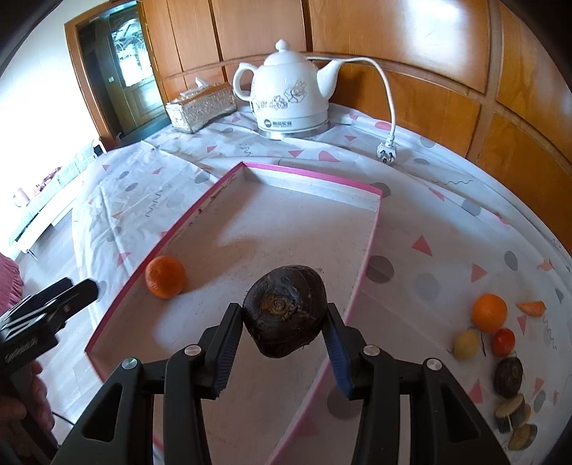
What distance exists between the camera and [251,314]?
0.346 ft

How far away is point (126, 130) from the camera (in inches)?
112.29

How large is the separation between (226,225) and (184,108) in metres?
0.413

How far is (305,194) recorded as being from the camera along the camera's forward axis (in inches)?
10.16

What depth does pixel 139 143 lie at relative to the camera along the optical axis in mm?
534

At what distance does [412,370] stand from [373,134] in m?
0.418

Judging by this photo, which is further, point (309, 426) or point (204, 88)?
point (204, 88)

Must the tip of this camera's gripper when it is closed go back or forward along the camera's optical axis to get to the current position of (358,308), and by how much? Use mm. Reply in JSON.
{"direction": "forward", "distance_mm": 41}

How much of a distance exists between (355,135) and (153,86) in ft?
14.388

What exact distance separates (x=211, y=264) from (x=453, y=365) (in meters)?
0.250

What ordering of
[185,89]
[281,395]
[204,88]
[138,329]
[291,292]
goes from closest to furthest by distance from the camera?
1. [291,292]
2. [281,395]
3. [138,329]
4. [204,88]
5. [185,89]

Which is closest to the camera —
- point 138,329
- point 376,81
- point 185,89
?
point 138,329

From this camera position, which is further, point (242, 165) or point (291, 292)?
point (242, 165)

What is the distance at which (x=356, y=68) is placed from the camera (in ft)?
1.005

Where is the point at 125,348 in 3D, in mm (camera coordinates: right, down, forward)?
(-153, 97, 160)

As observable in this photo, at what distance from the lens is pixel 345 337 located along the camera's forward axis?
0.083 meters

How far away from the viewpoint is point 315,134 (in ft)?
1.225

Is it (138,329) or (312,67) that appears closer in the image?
(138,329)

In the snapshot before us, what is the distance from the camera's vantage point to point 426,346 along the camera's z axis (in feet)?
0.468

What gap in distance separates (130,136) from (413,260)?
394.3 cm

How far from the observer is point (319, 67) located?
0.347 meters

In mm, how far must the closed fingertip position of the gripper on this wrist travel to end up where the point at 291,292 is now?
30

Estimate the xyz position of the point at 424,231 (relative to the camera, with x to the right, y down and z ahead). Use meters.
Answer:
(0.164, -0.020, 0.211)

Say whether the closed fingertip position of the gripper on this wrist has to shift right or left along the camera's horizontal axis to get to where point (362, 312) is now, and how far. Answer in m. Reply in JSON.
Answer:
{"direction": "right", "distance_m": 0.066}

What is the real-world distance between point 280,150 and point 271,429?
368mm

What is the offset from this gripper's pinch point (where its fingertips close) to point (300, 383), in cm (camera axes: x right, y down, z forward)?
(1.3, 6.1, 0.8)

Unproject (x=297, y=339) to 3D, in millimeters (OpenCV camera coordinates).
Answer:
(8, 42, 97)
